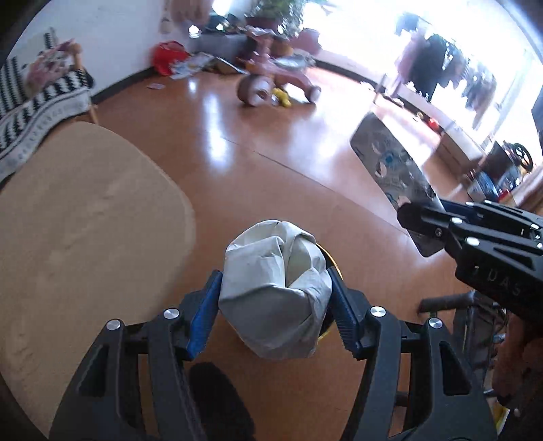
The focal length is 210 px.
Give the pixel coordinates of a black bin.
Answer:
(332, 263)

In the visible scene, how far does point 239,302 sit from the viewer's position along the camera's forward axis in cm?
9.0

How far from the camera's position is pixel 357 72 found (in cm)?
220.6

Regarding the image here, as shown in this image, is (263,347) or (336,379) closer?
(263,347)

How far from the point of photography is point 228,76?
1.525 meters

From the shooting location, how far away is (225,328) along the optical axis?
53.8cm

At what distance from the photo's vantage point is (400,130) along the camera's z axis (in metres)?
1.615

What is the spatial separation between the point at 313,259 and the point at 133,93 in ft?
6.331

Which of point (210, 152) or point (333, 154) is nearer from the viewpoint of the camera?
point (210, 152)

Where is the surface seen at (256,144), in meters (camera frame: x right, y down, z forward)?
(-0.081, -0.381, 1.004)

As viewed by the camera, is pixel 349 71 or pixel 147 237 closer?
pixel 147 237

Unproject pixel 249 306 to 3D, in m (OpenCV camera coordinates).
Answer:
(-0.011, 0.039, 0.089)

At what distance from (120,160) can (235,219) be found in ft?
1.708

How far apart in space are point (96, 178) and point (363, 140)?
0.328 metres

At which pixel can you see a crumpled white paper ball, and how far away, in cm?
[275,299], 8.5 cm

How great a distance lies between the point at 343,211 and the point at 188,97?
4.167 feet

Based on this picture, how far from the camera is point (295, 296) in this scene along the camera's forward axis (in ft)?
0.272

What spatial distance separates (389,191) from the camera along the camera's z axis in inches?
5.51

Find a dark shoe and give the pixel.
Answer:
(217, 400)

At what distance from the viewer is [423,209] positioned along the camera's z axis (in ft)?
0.372
